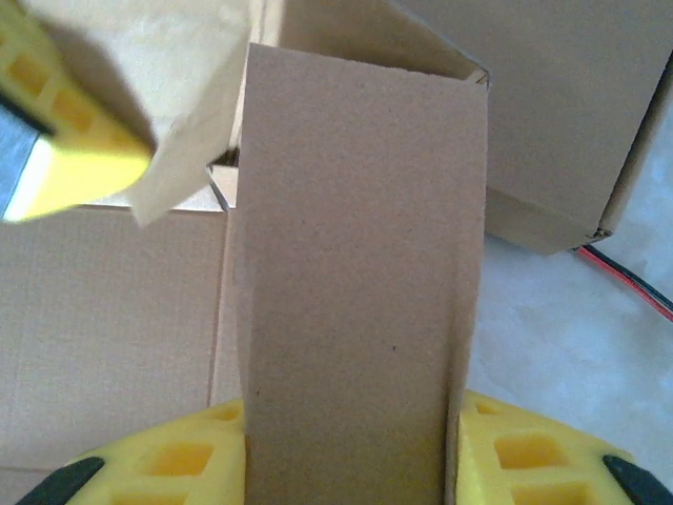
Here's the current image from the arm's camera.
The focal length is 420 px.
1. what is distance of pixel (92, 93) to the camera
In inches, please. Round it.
Around 4 inches.
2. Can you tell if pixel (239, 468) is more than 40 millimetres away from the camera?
Yes
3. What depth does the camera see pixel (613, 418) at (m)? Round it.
Estimated at 0.22 metres.
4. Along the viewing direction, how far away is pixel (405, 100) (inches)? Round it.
The camera is 3 inches from pixel (405, 100).
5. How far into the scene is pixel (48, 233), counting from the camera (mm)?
Maybe 226 millimetres.
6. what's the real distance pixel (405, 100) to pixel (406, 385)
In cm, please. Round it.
Roughly 5 centimetres.
